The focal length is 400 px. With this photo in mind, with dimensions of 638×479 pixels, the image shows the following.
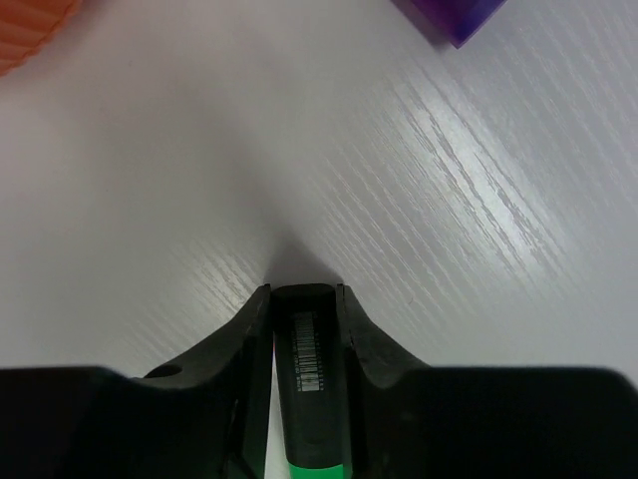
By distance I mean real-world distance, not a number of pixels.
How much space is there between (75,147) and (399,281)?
0.12m

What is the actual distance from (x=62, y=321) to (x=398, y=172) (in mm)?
139

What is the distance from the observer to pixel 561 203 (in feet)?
0.46

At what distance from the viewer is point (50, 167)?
13.4cm

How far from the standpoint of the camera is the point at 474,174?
0.14 meters

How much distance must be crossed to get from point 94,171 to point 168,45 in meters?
0.05

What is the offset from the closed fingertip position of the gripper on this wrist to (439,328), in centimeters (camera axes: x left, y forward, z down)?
(-5.2, 0.6, 1.5)

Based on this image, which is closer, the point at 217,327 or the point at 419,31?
the point at 419,31

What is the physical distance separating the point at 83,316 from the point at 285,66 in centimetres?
11.9

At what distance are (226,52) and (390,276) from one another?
9.5cm

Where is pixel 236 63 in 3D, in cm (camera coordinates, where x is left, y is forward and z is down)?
(2.7, 12.5, -5.7)

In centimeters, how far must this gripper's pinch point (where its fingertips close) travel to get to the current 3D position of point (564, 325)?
10.4

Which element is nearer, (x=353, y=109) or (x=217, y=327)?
(x=353, y=109)

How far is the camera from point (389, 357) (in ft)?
0.27

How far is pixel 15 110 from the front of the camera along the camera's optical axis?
0.420 ft

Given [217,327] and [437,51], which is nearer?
[437,51]

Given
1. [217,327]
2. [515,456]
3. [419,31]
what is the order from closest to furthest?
[515,456] < [419,31] < [217,327]

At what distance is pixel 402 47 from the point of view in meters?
0.12

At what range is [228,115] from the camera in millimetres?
130

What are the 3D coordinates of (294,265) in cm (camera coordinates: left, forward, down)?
(1.0, 14.6, 0.9)

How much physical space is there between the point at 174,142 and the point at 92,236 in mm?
47

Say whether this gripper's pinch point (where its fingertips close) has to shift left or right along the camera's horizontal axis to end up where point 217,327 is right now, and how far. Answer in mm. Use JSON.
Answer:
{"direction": "left", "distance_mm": 35}

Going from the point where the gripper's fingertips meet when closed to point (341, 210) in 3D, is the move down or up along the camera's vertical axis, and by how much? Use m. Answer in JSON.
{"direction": "up", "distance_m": 0.031}

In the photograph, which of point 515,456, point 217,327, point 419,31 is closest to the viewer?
point 515,456

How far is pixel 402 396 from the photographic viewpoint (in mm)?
38

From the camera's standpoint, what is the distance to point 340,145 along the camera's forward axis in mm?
133

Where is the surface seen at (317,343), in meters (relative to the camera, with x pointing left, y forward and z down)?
(0.001, 0.138, 0.035)
